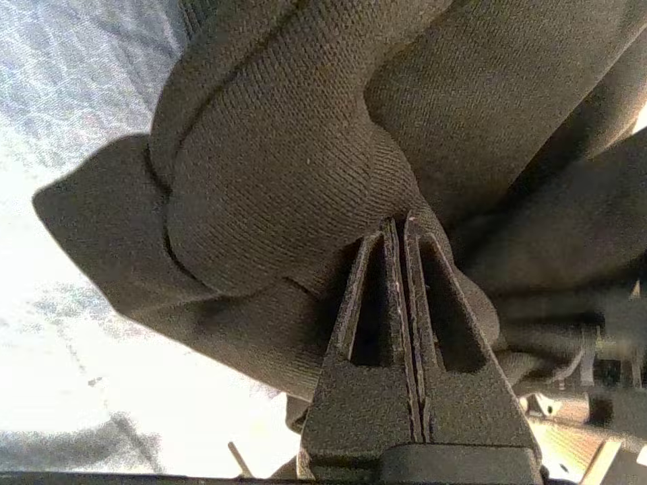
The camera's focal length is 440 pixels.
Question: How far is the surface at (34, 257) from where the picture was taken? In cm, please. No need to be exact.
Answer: About 14cm.

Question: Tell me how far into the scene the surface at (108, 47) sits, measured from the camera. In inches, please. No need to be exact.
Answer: About 5in.

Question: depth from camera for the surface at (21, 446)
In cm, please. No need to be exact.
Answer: About 15cm.

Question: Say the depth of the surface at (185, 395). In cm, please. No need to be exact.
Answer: About 21cm.

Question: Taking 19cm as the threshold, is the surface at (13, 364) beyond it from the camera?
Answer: No.

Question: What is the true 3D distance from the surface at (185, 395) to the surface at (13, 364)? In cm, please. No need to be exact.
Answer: About 8cm.

